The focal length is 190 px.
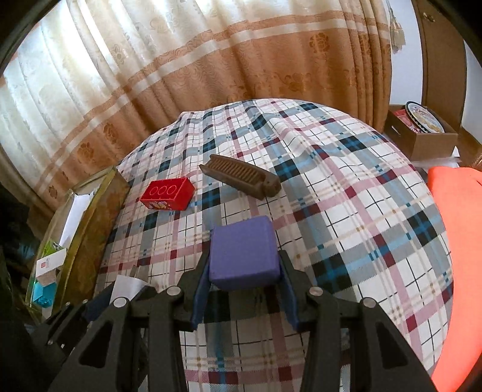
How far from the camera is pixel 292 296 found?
0.248ft

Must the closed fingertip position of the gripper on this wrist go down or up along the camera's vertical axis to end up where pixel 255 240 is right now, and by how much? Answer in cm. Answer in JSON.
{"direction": "up", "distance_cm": 1.8}

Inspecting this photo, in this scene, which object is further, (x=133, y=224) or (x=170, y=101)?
(x=170, y=101)

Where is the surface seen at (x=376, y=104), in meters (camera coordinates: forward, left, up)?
(0.483, -0.506, 0.391)

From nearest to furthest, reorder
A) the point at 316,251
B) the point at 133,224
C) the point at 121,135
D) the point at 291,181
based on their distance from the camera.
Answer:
1. the point at 316,251
2. the point at 291,181
3. the point at 133,224
4. the point at 121,135

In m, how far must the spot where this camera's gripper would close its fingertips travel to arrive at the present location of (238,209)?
0.05

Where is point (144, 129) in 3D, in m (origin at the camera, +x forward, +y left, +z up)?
(0.510, 0.325, 0.257)

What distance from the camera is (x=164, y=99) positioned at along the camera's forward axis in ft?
1.49

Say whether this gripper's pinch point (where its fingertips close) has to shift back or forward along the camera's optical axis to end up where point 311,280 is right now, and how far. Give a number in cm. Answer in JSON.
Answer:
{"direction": "back", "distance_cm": 2.2}

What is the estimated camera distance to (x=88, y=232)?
0.587 ft

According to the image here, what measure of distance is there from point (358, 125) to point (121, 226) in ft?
1.10

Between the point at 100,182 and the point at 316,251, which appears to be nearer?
the point at 316,251

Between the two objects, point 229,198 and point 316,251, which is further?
point 229,198

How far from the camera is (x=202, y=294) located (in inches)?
3.28

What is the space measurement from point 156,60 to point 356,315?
0.61m

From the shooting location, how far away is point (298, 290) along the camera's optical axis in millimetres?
78

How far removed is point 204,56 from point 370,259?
0.53 m

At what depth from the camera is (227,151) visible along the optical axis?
0.759 feet

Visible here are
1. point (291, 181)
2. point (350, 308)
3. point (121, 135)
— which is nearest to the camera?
point (350, 308)

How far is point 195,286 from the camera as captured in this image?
0.268 feet

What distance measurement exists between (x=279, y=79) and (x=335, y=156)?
0.52 metres

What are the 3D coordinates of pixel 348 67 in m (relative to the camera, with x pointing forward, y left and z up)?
(0.392, -0.341, 0.453)

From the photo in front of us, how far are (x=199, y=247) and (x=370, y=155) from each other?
0.18 m

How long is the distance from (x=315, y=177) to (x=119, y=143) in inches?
25.88

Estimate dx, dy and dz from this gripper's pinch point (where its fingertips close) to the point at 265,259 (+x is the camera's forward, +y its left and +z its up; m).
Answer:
(-0.035, -0.011, 0.010)

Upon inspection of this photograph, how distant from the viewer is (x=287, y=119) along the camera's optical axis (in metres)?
0.22

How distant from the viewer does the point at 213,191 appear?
195 millimetres
